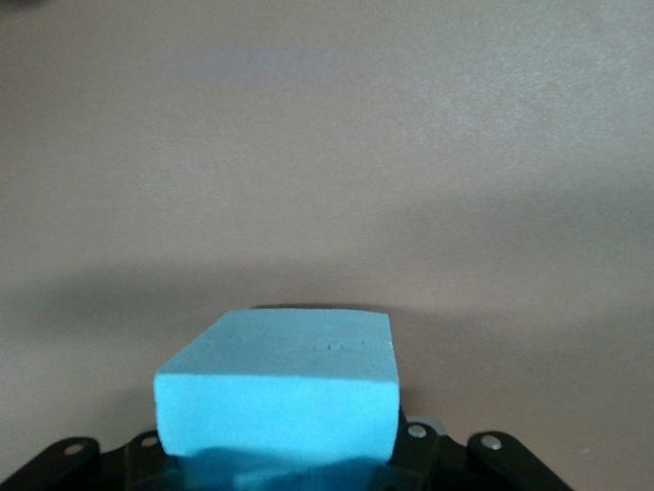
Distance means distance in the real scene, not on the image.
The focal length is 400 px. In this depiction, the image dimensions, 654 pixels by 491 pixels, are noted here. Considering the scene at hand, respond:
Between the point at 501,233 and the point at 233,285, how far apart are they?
0.363 ft

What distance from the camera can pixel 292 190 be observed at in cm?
15.9

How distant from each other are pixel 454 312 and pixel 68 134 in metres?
0.175

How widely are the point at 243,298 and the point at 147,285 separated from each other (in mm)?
42

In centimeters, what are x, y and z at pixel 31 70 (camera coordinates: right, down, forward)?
(-12.1, -7.2, 16.0)

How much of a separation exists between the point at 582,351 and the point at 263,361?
13.4 cm

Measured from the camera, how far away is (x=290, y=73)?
0.502 ft

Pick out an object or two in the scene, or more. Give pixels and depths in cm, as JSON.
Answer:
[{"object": "light blue cube", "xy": [281, 394], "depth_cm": 9.3}]

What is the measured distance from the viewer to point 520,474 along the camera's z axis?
0.304 feet

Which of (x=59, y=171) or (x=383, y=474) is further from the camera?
(x=59, y=171)

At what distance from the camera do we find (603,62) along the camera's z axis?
145 millimetres

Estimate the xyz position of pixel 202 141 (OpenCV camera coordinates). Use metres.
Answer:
(-0.051, -0.042, 0.159)

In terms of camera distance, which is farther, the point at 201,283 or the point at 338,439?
the point at 201,283

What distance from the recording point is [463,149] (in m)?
0.153

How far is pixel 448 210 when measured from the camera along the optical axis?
0.156m

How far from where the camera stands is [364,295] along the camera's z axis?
162 mm

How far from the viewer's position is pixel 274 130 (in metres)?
0.156
